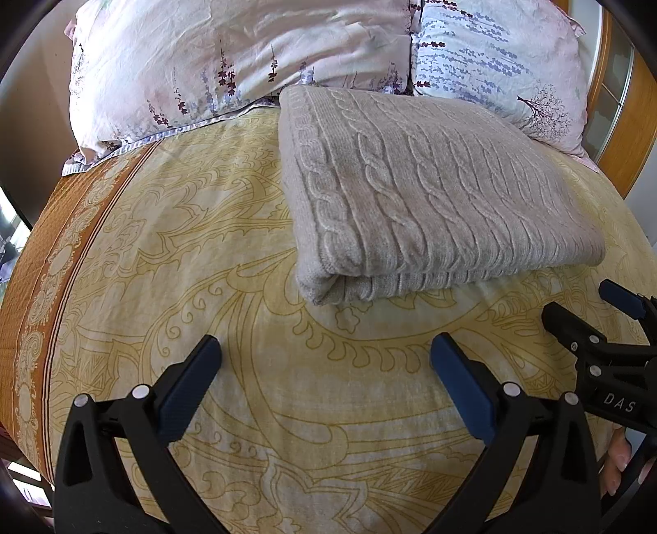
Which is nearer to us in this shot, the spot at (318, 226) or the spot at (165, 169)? spot at (318, 226)
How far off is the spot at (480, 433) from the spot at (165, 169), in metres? 0.305
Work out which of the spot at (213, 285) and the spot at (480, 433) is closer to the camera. spot at (480, 433)
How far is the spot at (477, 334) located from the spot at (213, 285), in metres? 0.145
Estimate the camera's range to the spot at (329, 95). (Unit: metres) 0.150
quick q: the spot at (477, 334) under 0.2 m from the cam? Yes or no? yes
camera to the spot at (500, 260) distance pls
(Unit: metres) 0.105
